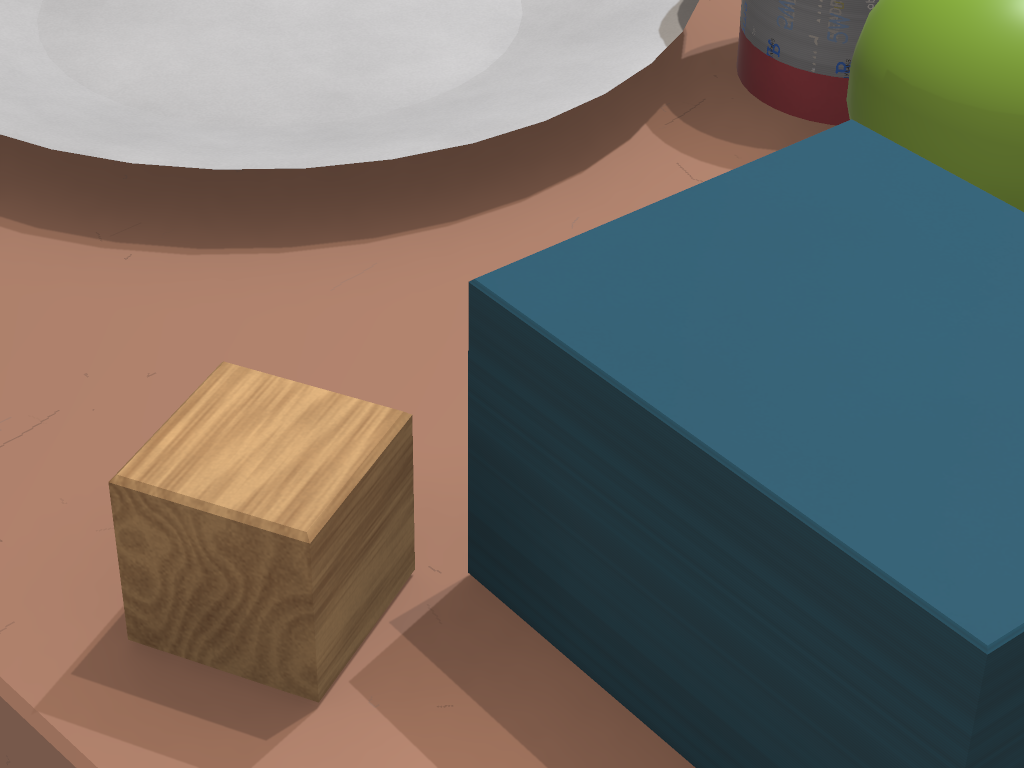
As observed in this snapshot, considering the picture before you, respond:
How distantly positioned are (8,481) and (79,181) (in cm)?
12.7

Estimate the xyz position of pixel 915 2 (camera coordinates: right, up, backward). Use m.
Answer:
(0.097, 0.092, -0.513)

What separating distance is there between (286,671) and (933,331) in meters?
0.137

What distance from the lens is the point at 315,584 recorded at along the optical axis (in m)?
0.393

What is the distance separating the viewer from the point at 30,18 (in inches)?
24.87

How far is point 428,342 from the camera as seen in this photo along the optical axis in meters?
0.508

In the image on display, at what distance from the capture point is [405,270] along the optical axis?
0.533 metres

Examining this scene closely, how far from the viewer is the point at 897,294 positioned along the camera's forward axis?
15.56 inches

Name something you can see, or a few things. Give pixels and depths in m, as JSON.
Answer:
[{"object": "cube", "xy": [266, 528], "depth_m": 0.388}]

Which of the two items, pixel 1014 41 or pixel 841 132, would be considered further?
pixel 1014 41

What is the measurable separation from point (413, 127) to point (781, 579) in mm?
247

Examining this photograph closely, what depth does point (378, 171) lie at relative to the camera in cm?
57.2

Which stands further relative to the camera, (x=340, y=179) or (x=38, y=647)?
(x=340, y=179)

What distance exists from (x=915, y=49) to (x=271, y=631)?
0.710ft

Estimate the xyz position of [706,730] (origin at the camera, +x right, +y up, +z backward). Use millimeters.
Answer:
(35, -63, -389)

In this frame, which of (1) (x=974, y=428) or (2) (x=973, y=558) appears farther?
(1) (x=974, y=428)

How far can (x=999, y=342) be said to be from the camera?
1.257 feet

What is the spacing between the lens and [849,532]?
340 mm
